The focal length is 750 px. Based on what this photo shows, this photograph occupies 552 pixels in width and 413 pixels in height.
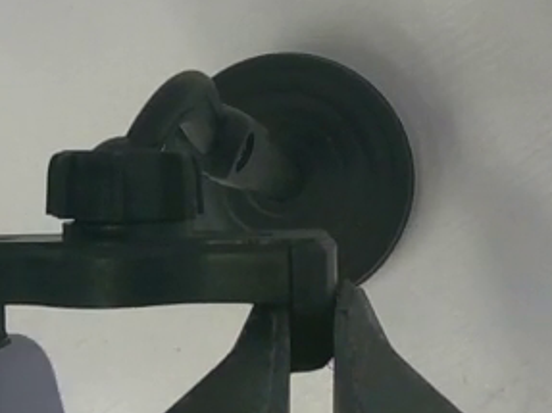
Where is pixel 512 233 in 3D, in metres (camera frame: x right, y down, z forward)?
(0.102, 0.012, 0.318)

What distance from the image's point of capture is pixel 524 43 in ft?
1.038

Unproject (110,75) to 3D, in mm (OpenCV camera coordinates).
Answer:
(-87, -69, 402)

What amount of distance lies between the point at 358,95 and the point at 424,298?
0.096 metres

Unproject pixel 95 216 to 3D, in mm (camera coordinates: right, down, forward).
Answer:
(-31, 2, 132)

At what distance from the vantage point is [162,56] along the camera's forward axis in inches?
15.34

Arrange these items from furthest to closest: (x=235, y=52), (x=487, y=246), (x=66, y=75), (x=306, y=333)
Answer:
1. (x=66, y=75)
2. (x=235, y=52)
3. (x=487, y=246)
4. (x=306, y=333)

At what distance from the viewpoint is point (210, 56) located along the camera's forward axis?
378mm

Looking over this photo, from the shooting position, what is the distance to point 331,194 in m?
0.327

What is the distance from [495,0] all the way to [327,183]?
4.24 inches

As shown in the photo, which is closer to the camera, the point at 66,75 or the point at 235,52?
the point at 235,52

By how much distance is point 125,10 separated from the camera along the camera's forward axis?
399mm

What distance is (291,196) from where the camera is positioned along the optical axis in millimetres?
330

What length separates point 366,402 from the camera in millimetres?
88

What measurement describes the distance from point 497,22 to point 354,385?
0.264 meters

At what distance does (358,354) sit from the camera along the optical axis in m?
0.106

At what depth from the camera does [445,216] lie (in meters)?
0.330

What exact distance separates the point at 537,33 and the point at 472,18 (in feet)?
0.096

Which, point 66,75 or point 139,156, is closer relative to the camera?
point 139,156

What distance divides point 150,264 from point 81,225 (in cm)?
1.9

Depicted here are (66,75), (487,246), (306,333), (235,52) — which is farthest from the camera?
(66,75)

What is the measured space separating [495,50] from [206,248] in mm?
234

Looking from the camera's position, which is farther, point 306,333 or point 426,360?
point 426,360
